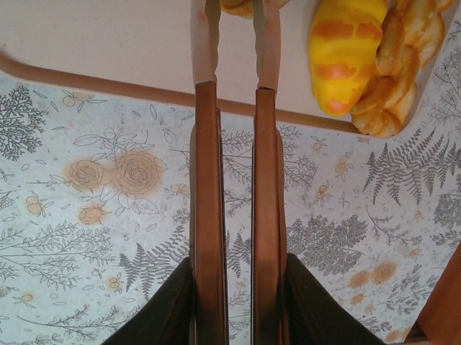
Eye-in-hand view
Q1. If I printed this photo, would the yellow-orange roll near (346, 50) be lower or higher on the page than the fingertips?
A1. higher

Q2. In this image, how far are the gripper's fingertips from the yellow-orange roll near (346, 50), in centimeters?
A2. 20.0

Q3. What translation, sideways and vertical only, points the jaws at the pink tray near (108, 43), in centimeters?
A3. 9.3 to the left, 6.6 up

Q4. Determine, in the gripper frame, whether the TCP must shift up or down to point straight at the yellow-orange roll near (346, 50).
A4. up

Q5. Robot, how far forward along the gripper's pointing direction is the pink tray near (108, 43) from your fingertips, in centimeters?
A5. 15.5

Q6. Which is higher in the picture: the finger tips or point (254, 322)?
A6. the finger tips

